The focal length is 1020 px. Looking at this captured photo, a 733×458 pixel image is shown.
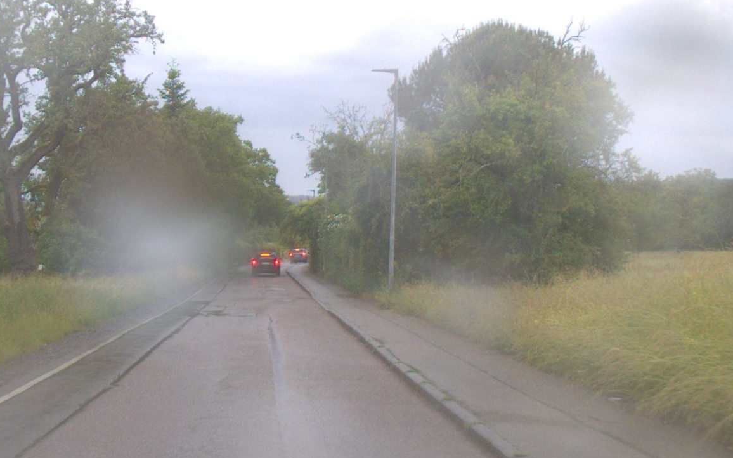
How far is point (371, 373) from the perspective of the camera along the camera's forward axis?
14.0 metres

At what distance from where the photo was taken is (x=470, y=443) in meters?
8.78

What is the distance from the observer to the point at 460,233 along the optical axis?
2947cm

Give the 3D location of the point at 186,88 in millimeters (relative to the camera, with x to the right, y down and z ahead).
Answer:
(-10806, -8065, 61126)

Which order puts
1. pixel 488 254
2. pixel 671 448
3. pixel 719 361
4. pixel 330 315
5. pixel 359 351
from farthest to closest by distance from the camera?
pixel 488 254 > pixel 330 315 > pixel 359 351 > pixel 719 361 > pixel 671 448

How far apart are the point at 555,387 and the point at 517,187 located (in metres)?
15.9

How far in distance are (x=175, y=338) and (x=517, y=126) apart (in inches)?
429

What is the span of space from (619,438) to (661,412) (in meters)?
1.47

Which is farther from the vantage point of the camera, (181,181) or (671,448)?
(181,181)

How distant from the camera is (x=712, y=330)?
9445 millimetres

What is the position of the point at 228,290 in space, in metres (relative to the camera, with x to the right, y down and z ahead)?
(-5.97, 2.54, 43.93)

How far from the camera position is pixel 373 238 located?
36.7 m

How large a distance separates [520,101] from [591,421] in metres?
17.6

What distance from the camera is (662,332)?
377 inches

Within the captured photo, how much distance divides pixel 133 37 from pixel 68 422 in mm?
24275

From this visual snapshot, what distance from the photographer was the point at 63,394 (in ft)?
38.1

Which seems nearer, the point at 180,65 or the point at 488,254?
the point at 488,254

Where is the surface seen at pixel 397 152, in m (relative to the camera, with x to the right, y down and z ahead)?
(1.02, -2.45, 34.74)

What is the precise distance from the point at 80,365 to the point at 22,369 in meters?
0.84

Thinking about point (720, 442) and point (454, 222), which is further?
point (454, 222)

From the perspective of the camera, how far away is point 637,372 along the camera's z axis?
974cm

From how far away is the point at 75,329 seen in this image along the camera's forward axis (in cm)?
2094

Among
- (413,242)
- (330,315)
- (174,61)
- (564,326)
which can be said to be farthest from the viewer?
(174,61)
